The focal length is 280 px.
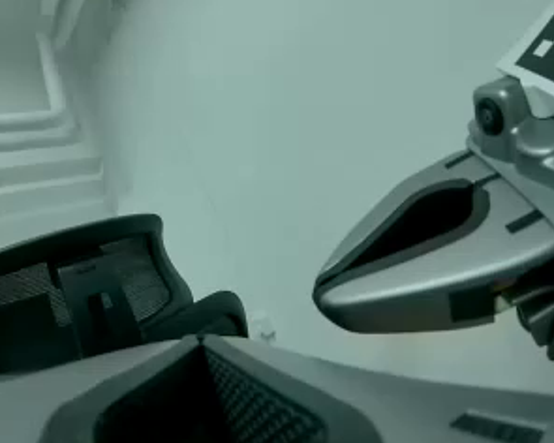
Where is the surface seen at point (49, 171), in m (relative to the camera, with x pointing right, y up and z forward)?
(-1.279, 0.272, 1.255)

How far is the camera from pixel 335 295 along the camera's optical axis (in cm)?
12.7

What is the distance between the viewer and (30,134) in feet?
3.295

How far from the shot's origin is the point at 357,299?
0.389 feet

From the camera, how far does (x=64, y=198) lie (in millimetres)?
1378

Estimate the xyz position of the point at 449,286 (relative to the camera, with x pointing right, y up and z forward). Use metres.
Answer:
(0.061, -0.023, 0.097)

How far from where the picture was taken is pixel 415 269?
0.353 ft

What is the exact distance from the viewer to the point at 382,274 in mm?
116

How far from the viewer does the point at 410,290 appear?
10.4cm

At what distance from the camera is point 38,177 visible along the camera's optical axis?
48.27 inches

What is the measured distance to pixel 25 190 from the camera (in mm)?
1149
